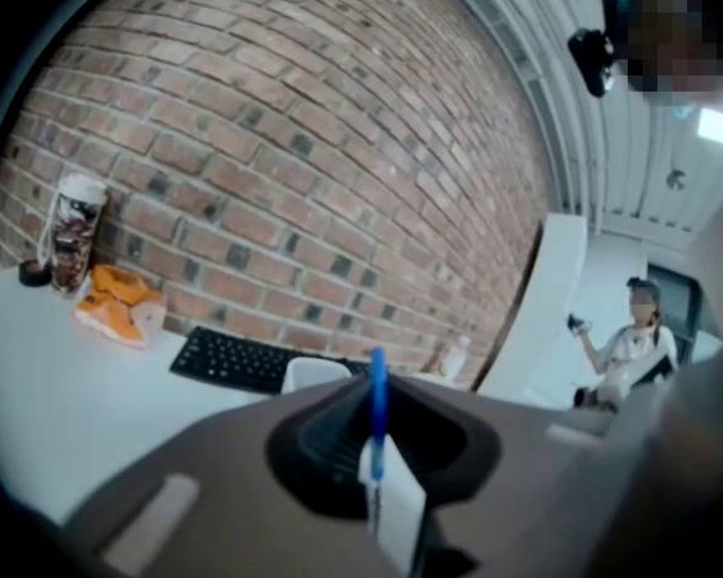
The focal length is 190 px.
Query: Need the closer of point column 463, row 129 and point column 514, row 302 to the camera.
Result: point column 463, row 129
Query: Need depth of the container at column 315, row 373 from the camera. Round it. Answer "null" if you can't see it.
Result: 10 inches
